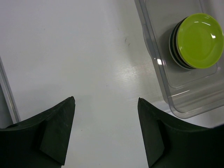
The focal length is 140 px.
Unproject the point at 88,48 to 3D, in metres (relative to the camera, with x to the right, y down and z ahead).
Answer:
(-0.071, -0.103, 0.397)

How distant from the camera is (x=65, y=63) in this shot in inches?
15.32

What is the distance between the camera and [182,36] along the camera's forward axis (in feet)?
1.207

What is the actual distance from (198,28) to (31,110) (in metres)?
0.518

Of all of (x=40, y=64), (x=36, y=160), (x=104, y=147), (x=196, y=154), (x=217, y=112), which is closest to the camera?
(x=196, y=154)

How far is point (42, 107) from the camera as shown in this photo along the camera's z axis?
0.383 m

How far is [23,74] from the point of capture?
0.375m

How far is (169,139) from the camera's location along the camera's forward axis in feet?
0.225

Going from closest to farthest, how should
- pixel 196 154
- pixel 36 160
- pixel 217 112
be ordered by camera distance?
pixel 196 154 < pixel 36 160 < pixel 217 112

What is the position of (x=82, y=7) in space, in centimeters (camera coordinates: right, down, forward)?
(-8.8, -22.2, 39.3)

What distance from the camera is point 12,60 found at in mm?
371

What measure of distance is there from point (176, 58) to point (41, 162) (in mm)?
408

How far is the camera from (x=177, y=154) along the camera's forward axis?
0.064 meters

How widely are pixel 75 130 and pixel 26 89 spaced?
17.8 centimetres

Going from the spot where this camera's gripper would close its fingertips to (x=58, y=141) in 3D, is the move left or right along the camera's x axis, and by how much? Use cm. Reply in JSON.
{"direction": "left", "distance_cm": 3.4}

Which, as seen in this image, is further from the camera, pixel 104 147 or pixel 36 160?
pixel 104 147

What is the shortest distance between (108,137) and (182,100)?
26.4cm

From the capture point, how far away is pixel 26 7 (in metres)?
0.374

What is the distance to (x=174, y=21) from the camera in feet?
1.411

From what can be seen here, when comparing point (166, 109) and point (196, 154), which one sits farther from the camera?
point (166, 109)

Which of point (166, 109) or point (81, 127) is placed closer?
point (81, 127)

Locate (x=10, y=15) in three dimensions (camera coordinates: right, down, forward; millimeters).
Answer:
(-278, -187, 369)

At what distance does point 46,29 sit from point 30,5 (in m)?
0.077

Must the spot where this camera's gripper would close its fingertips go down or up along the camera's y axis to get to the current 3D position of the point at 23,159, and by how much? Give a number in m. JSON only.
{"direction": "down", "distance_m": 0.017}

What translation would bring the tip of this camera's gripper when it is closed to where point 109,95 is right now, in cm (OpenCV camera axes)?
(-0.5, 1.5, 25.8)

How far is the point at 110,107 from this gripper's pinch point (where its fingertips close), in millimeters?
263

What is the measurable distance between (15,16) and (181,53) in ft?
1.516
